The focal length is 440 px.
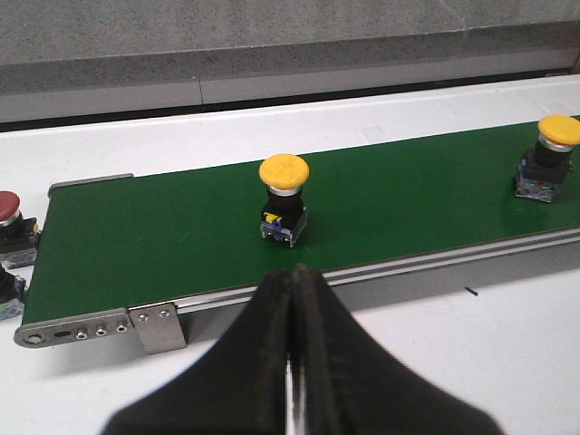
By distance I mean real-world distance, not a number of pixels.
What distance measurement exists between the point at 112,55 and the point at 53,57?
7.0cm

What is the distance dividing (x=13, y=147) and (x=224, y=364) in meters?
0.62

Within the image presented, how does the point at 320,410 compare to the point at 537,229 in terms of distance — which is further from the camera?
the point at 537,229

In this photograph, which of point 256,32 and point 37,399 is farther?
point 256,32

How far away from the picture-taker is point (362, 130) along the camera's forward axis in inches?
23.98

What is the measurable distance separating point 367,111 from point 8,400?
524 millimetres

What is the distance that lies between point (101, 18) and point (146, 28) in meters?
0.07

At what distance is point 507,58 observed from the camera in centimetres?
66.8

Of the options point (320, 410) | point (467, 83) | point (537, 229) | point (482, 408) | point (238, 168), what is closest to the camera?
point (320, 410)

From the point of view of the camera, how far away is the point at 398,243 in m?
0.38

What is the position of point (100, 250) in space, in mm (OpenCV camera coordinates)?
(-159, 45, 374)

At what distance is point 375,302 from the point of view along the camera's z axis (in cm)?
42.0

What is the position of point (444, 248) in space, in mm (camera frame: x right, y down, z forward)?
(130, 43, 376)

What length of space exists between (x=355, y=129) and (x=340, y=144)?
0.04m

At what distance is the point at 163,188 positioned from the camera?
42.8 centimetres

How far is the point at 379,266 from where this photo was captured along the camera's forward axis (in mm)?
368

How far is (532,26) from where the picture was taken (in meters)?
0.63

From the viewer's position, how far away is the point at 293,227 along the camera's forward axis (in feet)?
1.18

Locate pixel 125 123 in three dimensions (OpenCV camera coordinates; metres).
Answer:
(-0.228, -0.101, 0.616)

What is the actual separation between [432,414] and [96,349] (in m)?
0.39

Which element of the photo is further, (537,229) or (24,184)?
(24,184)

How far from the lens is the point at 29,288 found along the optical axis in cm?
34.7

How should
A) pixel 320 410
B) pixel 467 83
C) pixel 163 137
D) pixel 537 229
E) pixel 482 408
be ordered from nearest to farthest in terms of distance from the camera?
pixel 320 410 < pixel 482 408 < pixel 537 229 < pixel 163 137 < pixel 467 83
